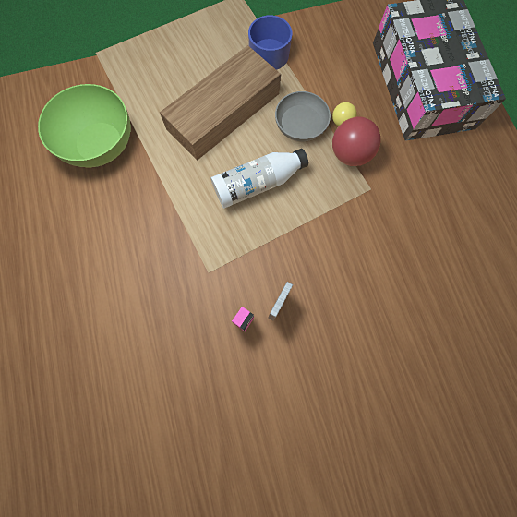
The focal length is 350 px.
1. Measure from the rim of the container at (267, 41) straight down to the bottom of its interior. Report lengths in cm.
4.4 cm
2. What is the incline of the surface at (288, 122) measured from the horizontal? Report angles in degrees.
0°
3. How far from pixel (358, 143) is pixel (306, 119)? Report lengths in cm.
12.7 cm
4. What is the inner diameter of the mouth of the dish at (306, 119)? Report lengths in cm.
8.8 cm
